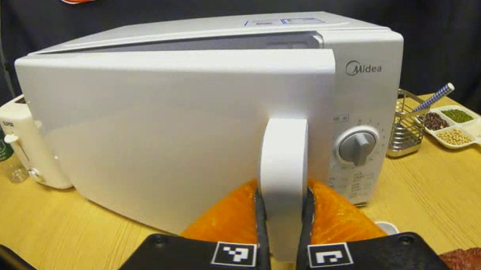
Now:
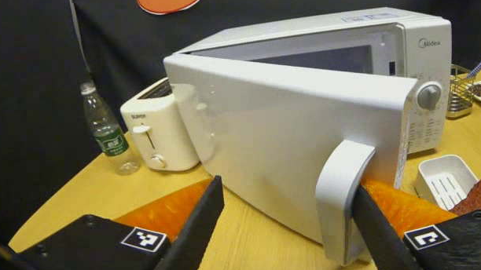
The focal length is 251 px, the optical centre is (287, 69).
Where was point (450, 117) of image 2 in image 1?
[392, 156]
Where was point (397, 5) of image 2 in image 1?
[340, 10]
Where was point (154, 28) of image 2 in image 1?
[65, 20]
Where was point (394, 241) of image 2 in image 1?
on the gripper
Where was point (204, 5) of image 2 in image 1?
out of view
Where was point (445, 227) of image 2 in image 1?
on the gripper
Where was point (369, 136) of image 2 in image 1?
moved
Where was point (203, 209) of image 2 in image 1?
on the gripper
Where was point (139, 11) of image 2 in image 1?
out of view
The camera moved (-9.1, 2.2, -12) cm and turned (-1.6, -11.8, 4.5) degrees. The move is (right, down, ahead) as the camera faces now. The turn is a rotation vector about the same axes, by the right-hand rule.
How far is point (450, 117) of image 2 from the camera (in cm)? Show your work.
In image 1: (392, 156)
Lens distortion: too large to triangulate
Estimated depth ≈ 42.9 cm
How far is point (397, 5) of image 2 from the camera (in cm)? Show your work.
In image 1: (340, 10)
Lens distortion: too large to triangulate
Estimated depth ≈ 72.3 cm
